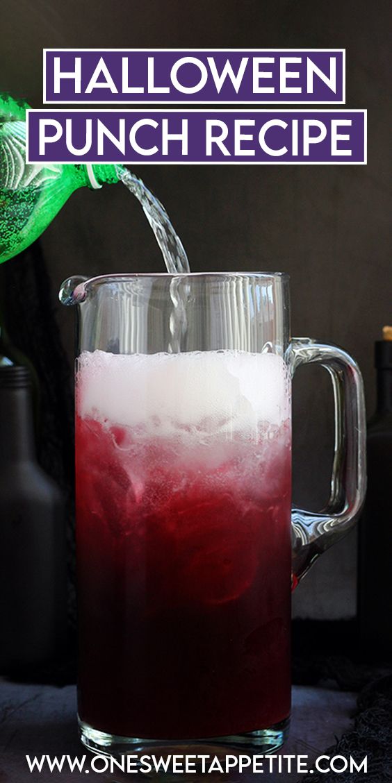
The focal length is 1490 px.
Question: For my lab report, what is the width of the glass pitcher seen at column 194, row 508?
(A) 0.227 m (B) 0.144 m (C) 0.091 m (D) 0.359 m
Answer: B

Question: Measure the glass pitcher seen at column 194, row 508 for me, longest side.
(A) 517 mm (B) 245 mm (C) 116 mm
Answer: B

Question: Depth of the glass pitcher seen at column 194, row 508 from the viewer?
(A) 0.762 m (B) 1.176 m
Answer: A

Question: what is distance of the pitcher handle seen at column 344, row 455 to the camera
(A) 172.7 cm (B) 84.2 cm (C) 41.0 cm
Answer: B

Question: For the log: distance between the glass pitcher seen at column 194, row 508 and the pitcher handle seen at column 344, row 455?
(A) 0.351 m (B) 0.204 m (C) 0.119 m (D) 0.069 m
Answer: C

